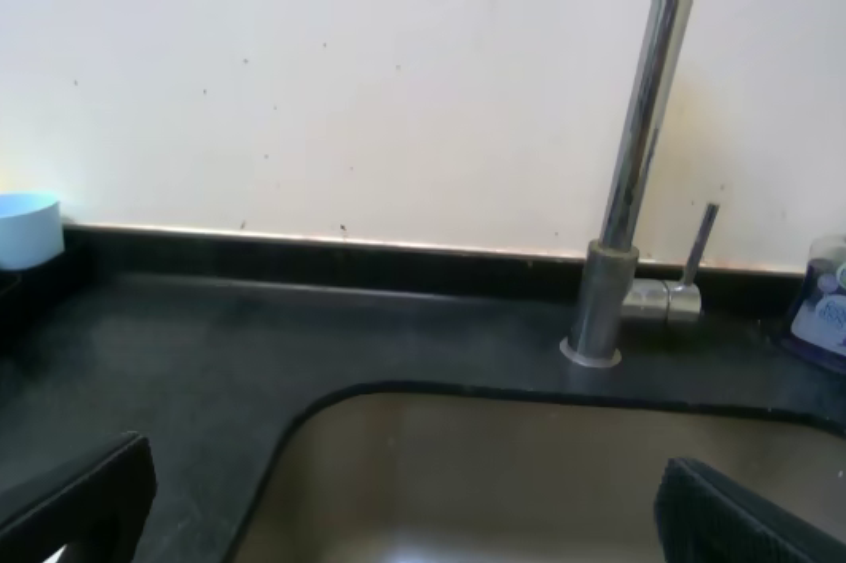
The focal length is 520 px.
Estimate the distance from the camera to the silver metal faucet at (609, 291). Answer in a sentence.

I'd estimate 16.0 inches.

